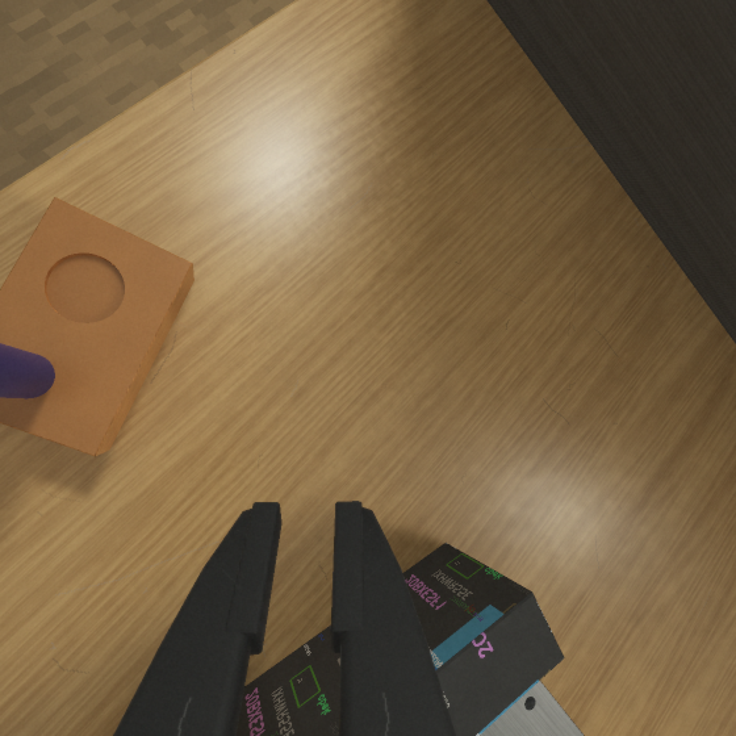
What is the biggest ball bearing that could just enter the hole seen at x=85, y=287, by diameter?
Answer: Around 2.8 cm.
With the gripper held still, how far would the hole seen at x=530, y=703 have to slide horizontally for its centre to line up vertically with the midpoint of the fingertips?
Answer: Around 18.1 cm.
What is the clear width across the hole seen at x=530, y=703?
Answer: Around 0.7 cm.
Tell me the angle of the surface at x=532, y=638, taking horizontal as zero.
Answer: Around 0 degrees.
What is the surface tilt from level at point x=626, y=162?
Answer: Around 90 degrees.
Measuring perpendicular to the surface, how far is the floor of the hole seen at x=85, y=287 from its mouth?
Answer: Around 0.3 cm.
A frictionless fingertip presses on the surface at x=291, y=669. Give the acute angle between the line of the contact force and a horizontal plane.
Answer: Around 0 degrees.
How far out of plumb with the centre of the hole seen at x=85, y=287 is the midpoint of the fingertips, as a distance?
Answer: Around 10.5 cm.
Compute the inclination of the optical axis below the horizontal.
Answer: Around 71 degrees.
